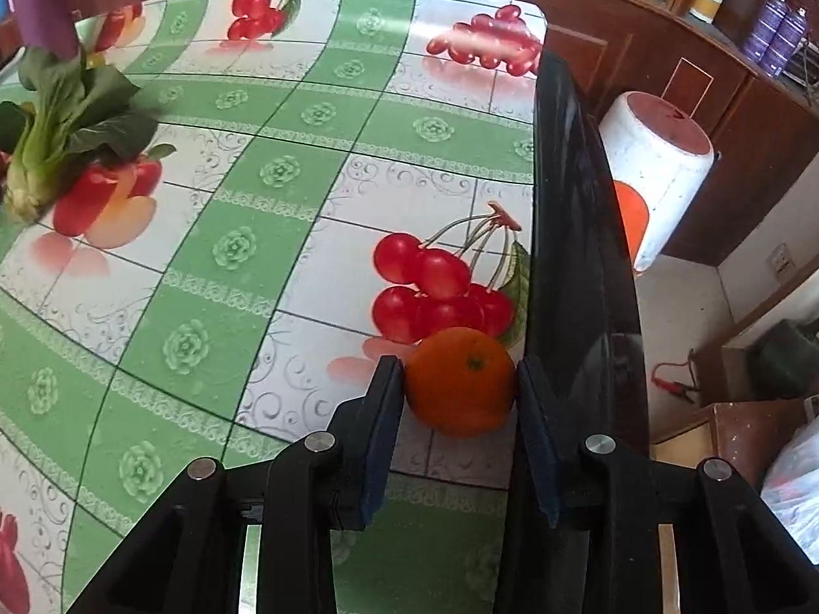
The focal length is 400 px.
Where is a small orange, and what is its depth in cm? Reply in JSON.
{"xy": [459, 377], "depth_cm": 11.1}
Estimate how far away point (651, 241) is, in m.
0.894
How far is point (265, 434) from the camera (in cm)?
11.3
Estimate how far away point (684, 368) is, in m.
1.019
